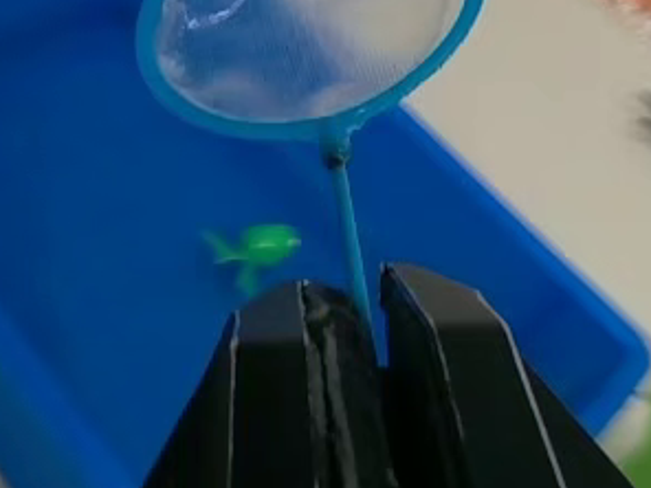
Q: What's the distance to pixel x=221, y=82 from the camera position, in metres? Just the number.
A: 0.18
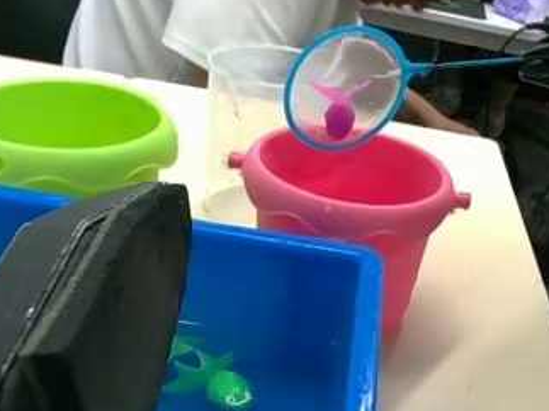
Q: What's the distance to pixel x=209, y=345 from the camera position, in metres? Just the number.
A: 0.31
